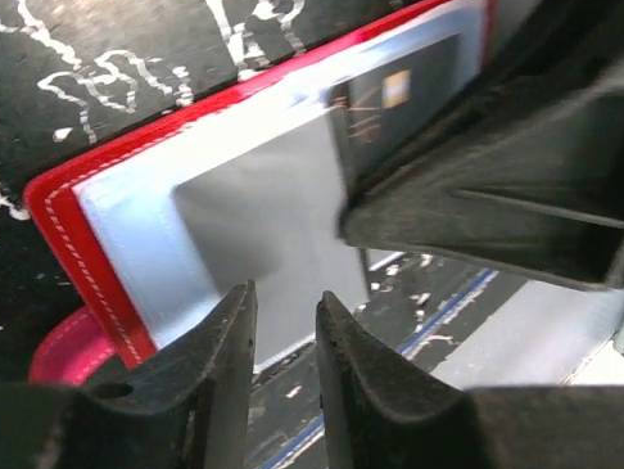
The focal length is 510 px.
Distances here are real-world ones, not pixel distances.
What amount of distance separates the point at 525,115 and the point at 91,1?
10.6 cm

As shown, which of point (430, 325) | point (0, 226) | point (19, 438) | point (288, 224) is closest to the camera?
point (19, 438)

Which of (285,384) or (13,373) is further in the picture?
(285,384)

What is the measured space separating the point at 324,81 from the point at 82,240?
3.05 inches

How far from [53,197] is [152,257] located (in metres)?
0.031

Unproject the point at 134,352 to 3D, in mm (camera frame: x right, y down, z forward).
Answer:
(-52, 35, 145)

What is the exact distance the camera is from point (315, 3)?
0.136 metres

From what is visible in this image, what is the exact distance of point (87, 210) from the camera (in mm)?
117

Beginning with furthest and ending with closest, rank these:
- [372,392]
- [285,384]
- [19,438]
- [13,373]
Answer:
[285,384], [13,373], [372,392], [19,438]

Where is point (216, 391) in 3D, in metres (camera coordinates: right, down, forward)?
(-0.015, 0.024, 0.077)

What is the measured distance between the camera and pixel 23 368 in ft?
0.436

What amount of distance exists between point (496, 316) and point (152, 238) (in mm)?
303

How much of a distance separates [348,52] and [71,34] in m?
0.074

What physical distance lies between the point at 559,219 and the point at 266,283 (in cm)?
9.3

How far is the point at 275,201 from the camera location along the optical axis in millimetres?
151

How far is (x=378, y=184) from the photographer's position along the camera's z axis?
0.536 feet

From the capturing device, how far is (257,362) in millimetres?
185

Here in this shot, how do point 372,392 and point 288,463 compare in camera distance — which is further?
point 288,463

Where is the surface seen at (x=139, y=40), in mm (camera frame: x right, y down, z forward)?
(-39, -44, 111)

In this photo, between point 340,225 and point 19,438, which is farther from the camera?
point 340,225

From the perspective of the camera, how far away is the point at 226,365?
0.087m

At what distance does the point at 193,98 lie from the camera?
12.7 centimetres

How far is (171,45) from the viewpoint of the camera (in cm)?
11.6
